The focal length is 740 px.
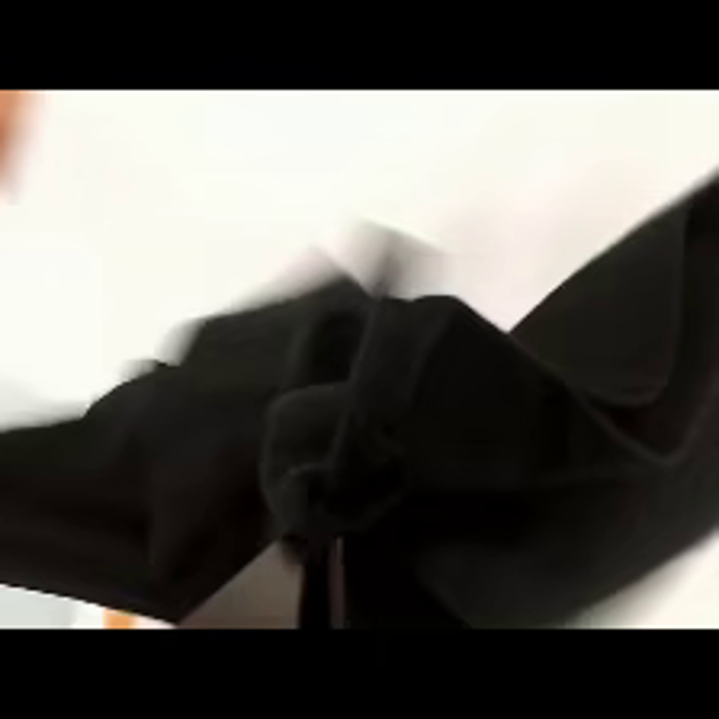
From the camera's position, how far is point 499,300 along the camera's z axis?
477 mm

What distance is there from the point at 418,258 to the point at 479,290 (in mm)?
56

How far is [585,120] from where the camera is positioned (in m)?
0.470

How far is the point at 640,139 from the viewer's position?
0.449 meters

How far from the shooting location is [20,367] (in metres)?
0.747

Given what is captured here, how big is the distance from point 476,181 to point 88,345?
0.392 meters

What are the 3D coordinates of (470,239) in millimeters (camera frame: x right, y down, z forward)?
(107, -109, 500)

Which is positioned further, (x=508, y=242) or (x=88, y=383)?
(x=88, y=383)

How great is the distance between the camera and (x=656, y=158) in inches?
17.39

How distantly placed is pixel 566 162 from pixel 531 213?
38mm

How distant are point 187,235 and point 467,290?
0.912 ft

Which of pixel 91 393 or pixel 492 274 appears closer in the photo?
pixel 492 274

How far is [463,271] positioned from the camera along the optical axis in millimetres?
497

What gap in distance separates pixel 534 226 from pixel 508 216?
0.020 m

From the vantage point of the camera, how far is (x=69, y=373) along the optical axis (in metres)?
0.706

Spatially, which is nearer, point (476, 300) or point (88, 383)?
point (476, 300)

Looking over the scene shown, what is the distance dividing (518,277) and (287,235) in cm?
19.9

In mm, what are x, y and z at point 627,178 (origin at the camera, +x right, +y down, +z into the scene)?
(192, -135, 449)

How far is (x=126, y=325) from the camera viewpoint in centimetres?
67.5

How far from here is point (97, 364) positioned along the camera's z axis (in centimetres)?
68.7

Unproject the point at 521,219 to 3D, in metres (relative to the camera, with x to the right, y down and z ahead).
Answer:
(0.137, -0.118, 0.482)
